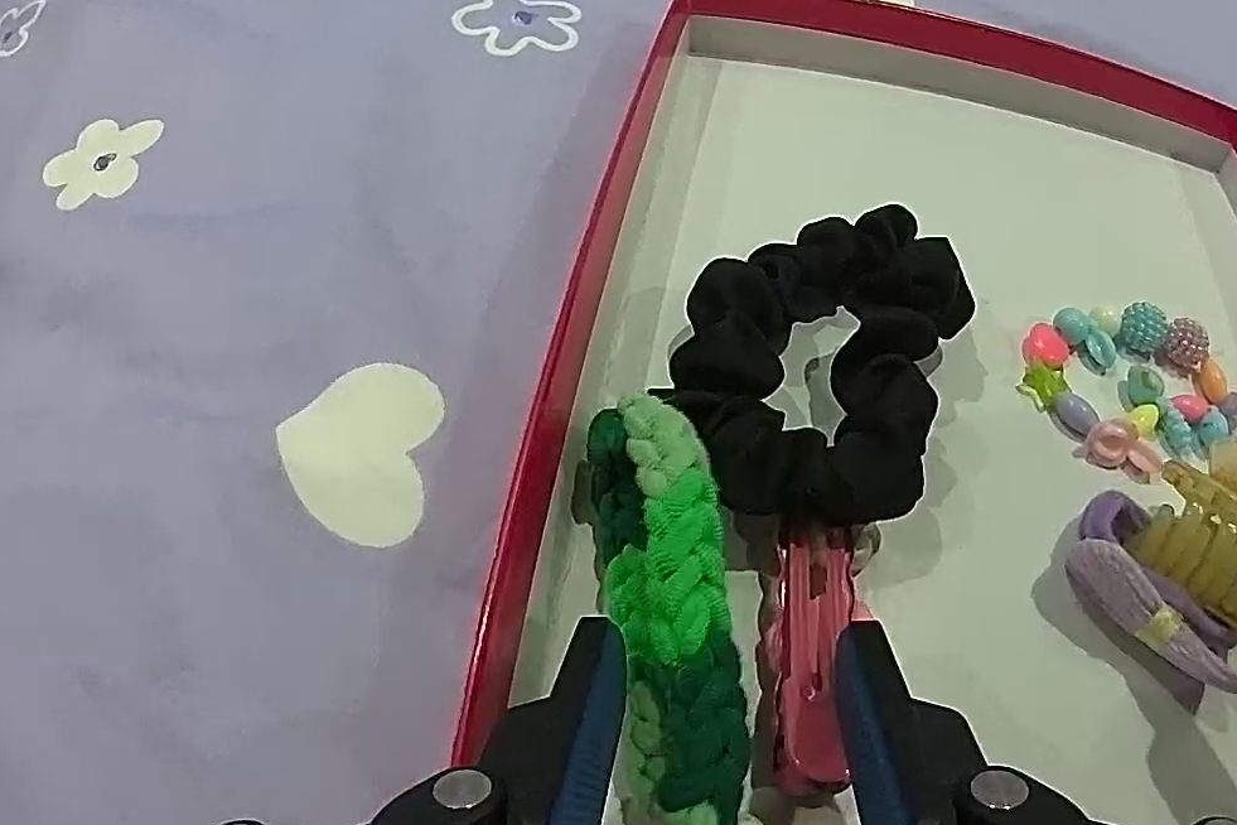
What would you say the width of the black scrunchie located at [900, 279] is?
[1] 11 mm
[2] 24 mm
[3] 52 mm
3
